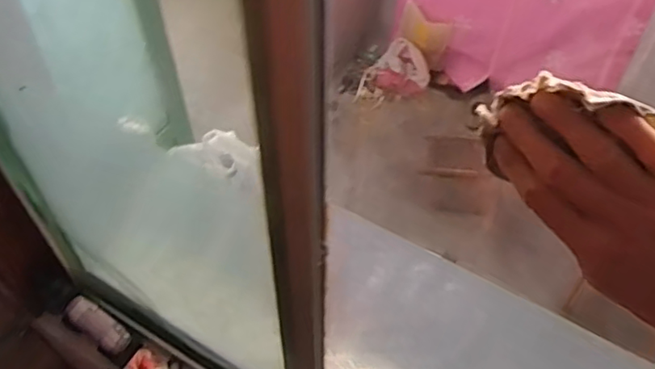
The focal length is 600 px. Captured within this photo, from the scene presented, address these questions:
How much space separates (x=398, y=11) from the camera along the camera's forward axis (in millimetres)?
2620

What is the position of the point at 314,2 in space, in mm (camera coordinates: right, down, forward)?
(-9, -128, 418)

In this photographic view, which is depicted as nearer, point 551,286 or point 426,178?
point 551,286

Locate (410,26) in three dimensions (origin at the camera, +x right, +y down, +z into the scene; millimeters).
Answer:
(348, -662, 2498)

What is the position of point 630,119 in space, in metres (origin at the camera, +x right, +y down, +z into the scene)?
(0.176, -0.038, 0.349)

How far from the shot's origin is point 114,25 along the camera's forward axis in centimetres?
151.2

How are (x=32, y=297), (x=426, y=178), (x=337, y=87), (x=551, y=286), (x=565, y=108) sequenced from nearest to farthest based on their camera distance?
(x=565, y=108) → (x=32, y=297) → (x=551, y=286) → (x=426, y=178) → (x=337, y=87)

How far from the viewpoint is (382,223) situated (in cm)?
241.0

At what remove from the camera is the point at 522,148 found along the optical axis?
388 millimetres

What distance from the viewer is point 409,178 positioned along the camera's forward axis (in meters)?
2.354

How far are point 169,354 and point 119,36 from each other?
2.731ft

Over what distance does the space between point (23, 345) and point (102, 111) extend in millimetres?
616

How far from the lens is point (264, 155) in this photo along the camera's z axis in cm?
52.3

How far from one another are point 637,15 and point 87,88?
185.9 centimetres

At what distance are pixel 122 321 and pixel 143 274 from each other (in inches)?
9.96

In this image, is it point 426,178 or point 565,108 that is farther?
point 426,178

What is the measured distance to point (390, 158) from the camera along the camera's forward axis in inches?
94.62

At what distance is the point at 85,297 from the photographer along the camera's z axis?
3.945 feet

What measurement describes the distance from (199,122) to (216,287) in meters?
1.474

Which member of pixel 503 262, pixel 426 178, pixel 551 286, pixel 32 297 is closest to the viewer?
pixel 32 297

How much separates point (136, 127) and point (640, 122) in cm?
141.9

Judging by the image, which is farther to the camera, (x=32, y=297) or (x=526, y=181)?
(x=32, y=297)

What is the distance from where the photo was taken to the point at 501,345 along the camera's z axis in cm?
174.8
